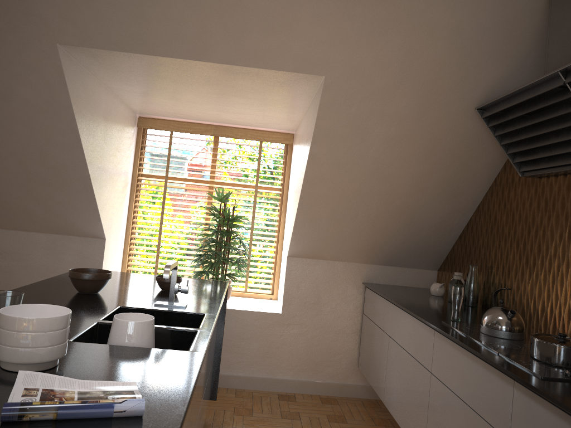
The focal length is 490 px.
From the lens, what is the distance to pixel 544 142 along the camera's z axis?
2.48 m

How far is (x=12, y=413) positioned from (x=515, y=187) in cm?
285

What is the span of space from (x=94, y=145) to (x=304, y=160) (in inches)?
57.3

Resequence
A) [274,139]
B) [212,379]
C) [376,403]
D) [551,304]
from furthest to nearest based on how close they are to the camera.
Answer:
[274,139] > [376,403] > [212,379] > [551,304]

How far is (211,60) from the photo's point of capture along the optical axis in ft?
8.81

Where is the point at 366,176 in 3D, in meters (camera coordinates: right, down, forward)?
(0.54, -0.11, 3.31)

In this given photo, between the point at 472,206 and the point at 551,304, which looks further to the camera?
the point at 472,206

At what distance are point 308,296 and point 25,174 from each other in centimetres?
229

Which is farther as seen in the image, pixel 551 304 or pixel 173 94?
pixel 173 94

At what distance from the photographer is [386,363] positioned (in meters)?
3.25

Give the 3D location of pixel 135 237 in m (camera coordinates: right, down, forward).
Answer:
(-1.36, 0.40, 4.48)

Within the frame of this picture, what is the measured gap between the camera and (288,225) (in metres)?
4.21

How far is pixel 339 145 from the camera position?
311 cm

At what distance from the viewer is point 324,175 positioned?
10.9 feet

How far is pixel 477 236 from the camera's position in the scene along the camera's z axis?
11.3ft

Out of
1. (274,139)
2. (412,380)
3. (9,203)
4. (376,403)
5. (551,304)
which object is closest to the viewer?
(551,304)

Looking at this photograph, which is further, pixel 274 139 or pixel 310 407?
pixel 274 139

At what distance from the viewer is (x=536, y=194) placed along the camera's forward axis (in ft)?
9.14

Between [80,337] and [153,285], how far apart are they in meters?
1.19

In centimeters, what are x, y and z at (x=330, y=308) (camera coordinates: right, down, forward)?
(37, 94, 403)

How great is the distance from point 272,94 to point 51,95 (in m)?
1.34

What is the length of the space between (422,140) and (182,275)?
104 inches

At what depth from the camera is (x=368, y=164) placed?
3225 millimetres
